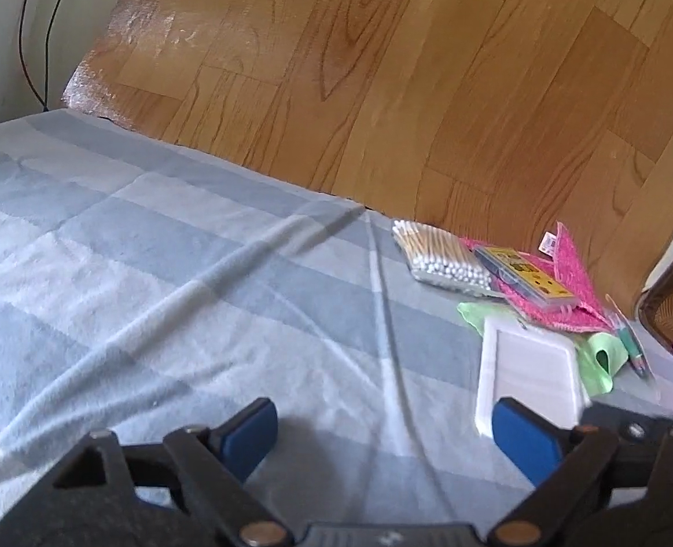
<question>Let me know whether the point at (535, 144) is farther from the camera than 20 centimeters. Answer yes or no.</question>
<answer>Yes.</answer>
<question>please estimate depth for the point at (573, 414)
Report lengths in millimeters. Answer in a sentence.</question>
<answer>Measured from the camera, the point at (573, 414) is 207 millimeters away.</answer>
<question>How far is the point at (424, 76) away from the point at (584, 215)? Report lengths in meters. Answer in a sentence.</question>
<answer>Measured point to point, the point at (424, 76) and the point at (584, 215) are 0.261 meters apart.</answer>
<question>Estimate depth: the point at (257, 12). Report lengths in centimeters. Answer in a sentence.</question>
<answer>The z-distance from the camera to the point at (257, 12) is 39.8 centimeters.</answer>
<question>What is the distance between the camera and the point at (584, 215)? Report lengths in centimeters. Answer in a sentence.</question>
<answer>Seen from the camera, the point at (584, 215) lies at a depth of 47.4 centimeters.</answer>
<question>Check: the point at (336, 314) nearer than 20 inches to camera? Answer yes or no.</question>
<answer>Yes.</answer>
